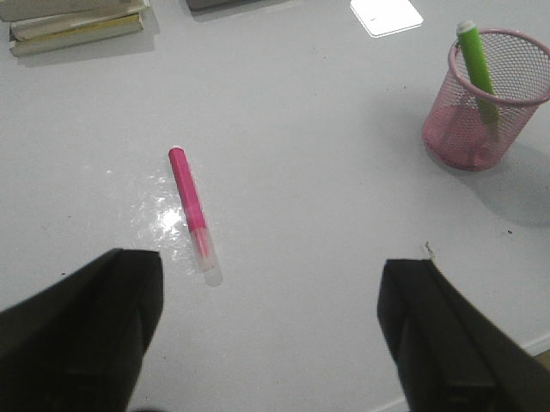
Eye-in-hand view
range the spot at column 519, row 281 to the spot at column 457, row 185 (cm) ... 9.8
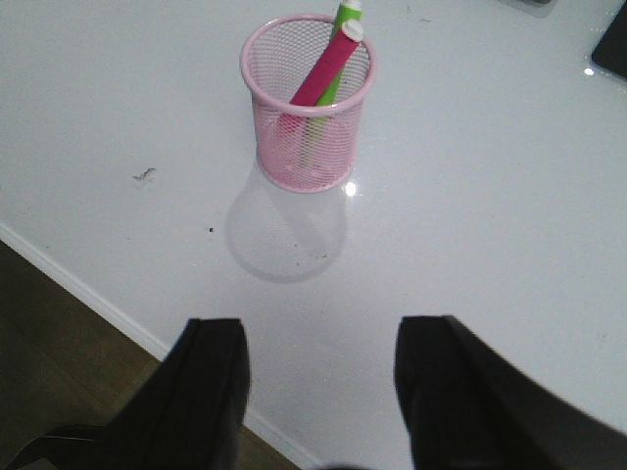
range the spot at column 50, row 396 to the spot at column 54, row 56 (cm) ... 79.9
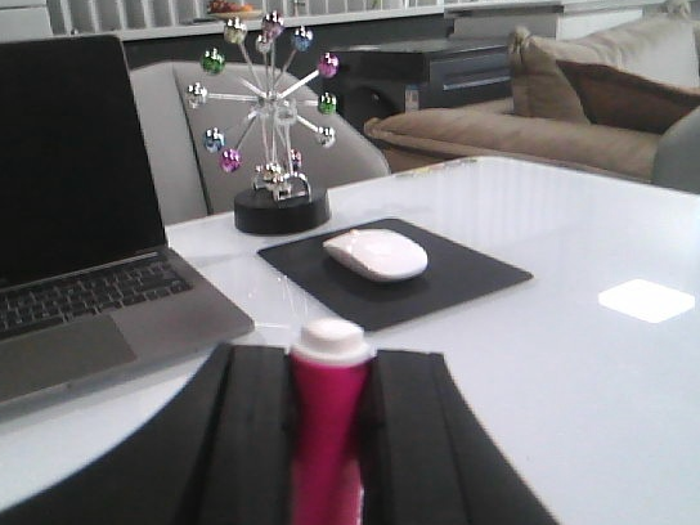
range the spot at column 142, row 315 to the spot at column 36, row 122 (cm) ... 20.4
